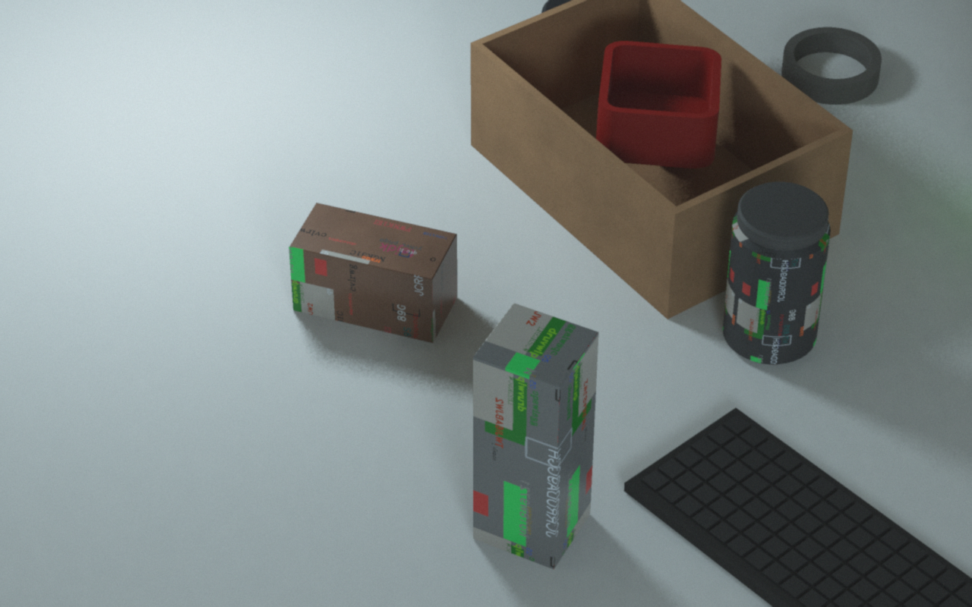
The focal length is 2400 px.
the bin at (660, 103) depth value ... 2.22 m.
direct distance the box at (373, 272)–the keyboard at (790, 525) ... 0.42 m.
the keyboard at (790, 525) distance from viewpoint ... 1.90 m.
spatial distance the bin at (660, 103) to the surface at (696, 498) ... 0.45 m.
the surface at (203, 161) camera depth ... 2.26 m.
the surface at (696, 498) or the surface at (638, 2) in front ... The surface at (696, 498).
